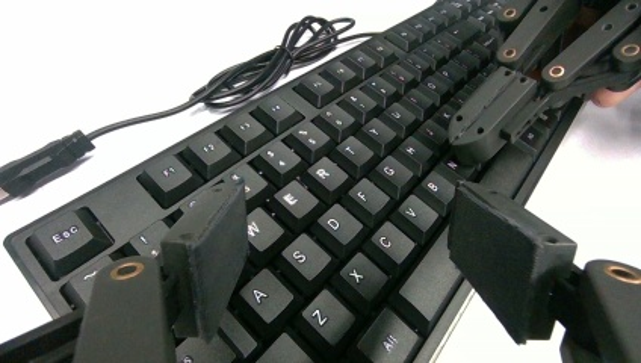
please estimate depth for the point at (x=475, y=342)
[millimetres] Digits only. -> 125
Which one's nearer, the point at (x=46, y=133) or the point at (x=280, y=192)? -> point at (x=280, y=192)
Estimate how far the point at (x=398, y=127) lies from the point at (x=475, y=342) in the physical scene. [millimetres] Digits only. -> 100
